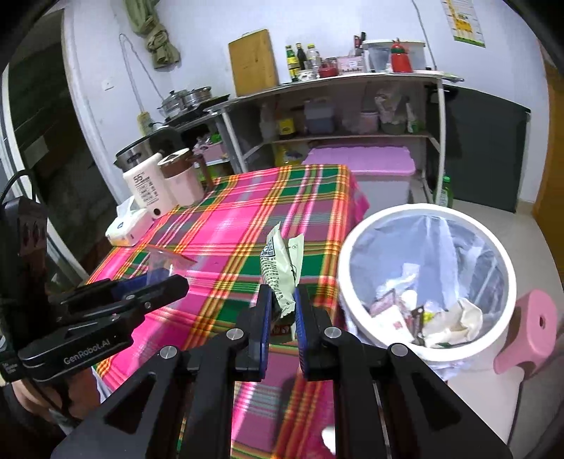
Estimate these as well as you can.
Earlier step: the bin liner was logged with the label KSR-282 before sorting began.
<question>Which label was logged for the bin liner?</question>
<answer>The bin liner was logged as KSR-282.</answer>
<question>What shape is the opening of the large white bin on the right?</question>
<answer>The bin's opening is round.</answer>
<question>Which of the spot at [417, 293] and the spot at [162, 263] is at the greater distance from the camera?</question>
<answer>That would be the spot at [417, 293].</answer>
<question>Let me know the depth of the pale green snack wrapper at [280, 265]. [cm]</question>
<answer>14.2 centimeters, roughly.</answer>
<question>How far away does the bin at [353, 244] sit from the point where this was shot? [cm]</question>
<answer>About 26.6 centimeters.</answer>
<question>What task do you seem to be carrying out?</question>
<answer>Throwing away rubbish</answer>
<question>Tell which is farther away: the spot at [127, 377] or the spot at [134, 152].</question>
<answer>The farther one is the spot at [134, 152].</answer>
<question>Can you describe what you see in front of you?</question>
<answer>A gripper holds a crumpled pale wrapper over a plaid-covered table, with a lined white bin of rubbish to the right and shelves of kitchen items behind.</answer>
